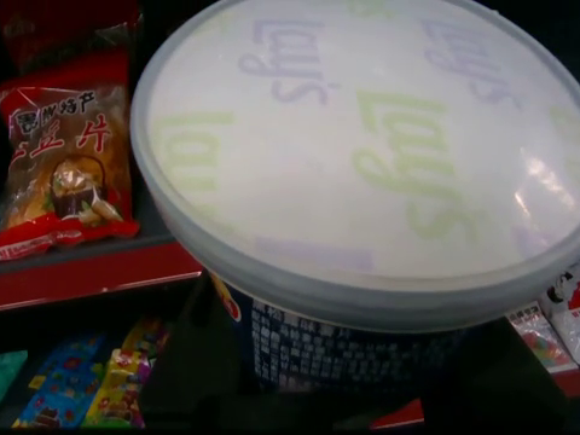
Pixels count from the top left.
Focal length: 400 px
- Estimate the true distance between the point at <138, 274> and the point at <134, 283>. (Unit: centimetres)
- About 1.0cm.
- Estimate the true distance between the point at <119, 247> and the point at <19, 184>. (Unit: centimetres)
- About 16.1cm.
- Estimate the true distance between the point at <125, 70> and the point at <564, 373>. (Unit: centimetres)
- About 79.8cm.
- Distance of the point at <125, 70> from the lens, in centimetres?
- About 51.0cm.
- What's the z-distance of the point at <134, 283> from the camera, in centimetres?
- About 40.8cm.
